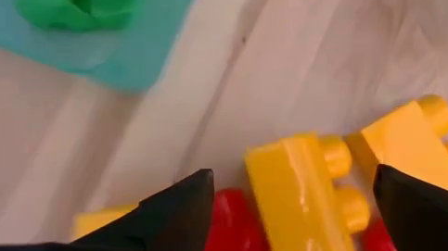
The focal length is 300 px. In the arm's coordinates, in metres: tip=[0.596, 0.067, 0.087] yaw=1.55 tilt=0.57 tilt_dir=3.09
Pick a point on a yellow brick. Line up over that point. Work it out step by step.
Yellow brick: at (303, 208)
Where the gripper would land: (285, 182)
Gap right in the image: about 0.008 m
Gap up in the image: about -0.012 m
Image right, in the arm's axes = (cos(yaw), sin(yaw)) = (cos(1.55), sin(1.55)) = (0.021, 1.000)
Image up, in the arm's axes = (-sin(yaw), cos(yaw)) = (-1.000, 0.021)
Move = gap right * image right + gap up * image up = 0.008 * (0.021, 1.000) + (-0.012) * (-1.000, 0.021) = (0.012, 0.008) m
New position = tip + move = (0.596, 0.067) + (0.012, 0.008) = (0.608, 0.075) m
Distance to move = sqrt(0.012^2 + 0.008^2) = 0.014 m
Already lined up (within 0.02 m)? 0.014 < 0.02, so yes
